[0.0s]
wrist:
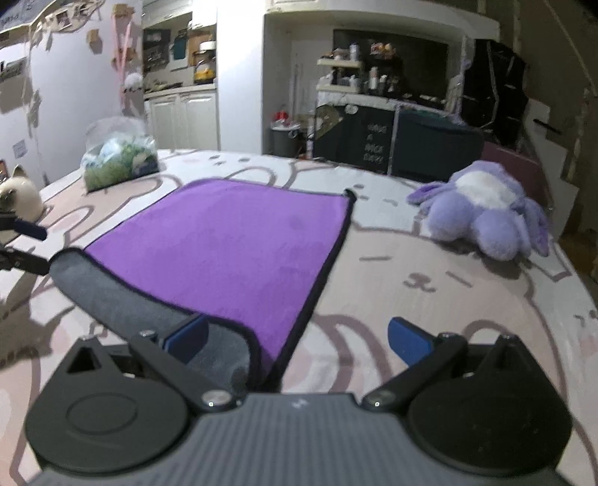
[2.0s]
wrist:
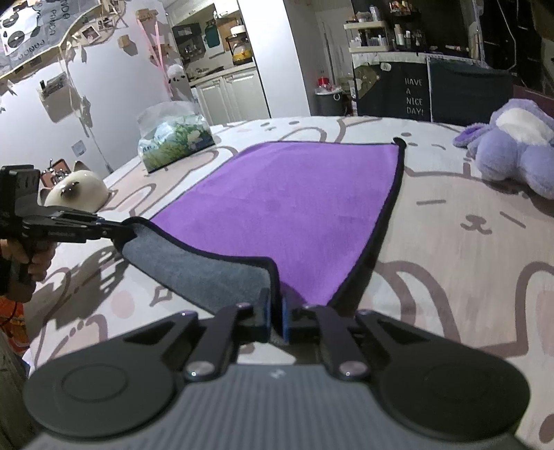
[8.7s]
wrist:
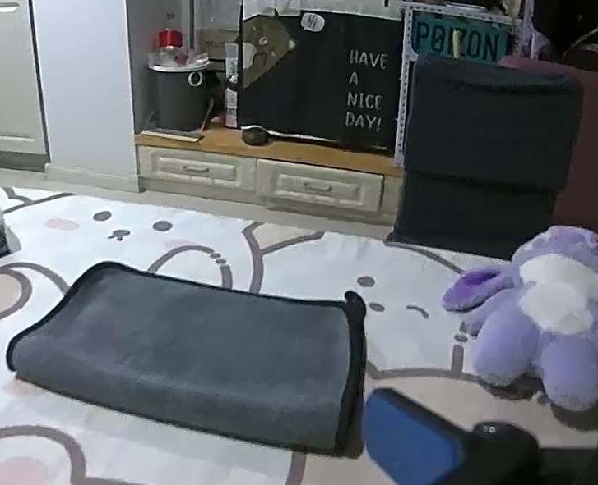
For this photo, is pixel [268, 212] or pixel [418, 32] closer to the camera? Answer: Pixel [418, 32].
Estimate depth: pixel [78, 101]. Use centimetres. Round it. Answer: 240 cm.
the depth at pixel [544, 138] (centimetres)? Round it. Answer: 127 cm.
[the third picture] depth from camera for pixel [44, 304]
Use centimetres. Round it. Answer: 61 cm.
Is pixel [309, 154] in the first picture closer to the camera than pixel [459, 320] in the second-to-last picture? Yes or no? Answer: No.
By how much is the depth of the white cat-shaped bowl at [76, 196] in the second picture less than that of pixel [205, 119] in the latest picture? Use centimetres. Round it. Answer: 207 cm.
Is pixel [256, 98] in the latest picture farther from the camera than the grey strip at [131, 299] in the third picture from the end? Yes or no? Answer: Yes.
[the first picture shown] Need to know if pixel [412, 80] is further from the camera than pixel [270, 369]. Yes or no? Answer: Yes.
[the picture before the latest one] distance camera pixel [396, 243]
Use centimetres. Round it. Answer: 22 cm.
